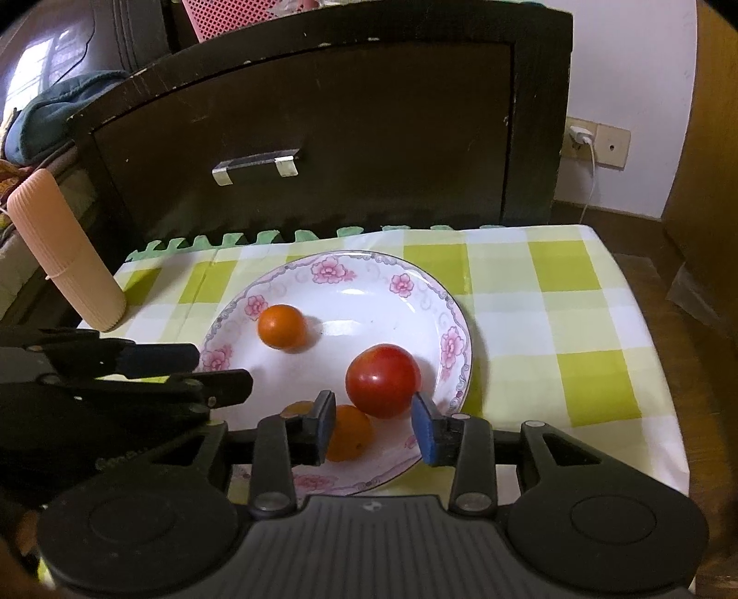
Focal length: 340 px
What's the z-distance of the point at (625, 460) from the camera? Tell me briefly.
About 6.2 inches.
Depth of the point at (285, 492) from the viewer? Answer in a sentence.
I'd say 2.4 inches.
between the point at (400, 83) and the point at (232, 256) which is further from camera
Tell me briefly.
Probably the point at (232, 256).
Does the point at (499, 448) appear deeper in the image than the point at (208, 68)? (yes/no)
No
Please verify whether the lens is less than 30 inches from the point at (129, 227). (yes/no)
Yes
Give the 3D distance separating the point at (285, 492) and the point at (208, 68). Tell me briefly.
Roughly 12.9 inches.
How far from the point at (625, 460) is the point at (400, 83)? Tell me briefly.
roughly 12.3 inches
